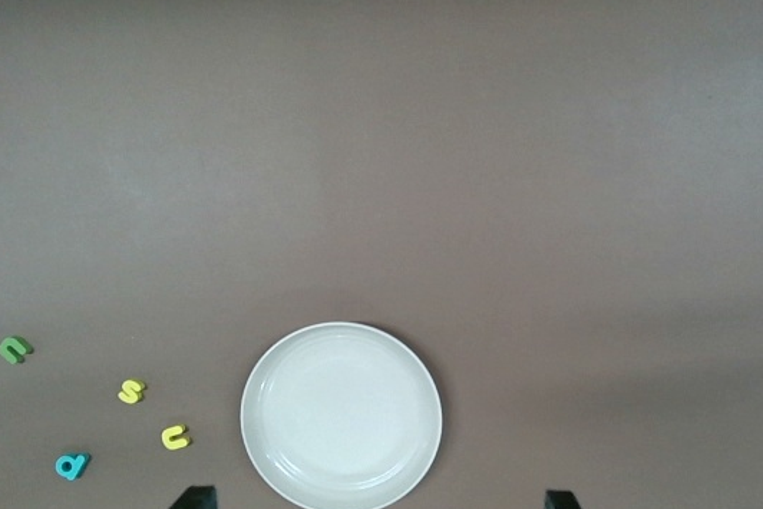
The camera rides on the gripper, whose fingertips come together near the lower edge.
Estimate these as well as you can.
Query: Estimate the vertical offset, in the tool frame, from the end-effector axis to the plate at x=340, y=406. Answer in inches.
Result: 3.7 in down
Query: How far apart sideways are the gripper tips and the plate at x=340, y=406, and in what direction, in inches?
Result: 2.7 in to the left
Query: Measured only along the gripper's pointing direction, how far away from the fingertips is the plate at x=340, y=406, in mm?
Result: 389 mm
